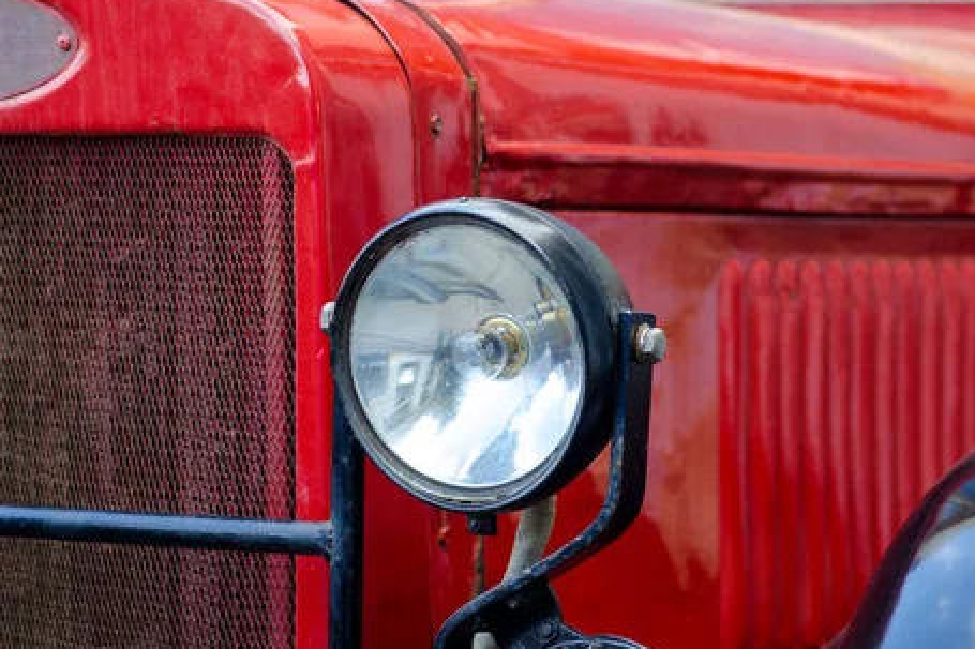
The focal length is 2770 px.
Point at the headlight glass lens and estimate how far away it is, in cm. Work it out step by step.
Location: (466, 360)
Endpoints: (433, 225), (500, 493)
Size in pixels = sqrt((500 - 433)^2 + (493 - 225)^2) = 276 px
True size: about 20.0 cm
Depth = focal length * true size / size in pixels = 2770 * 20.0 / 276 = 200.7 cm
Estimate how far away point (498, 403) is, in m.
2.008
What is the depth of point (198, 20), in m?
2.202
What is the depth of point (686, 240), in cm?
251.7
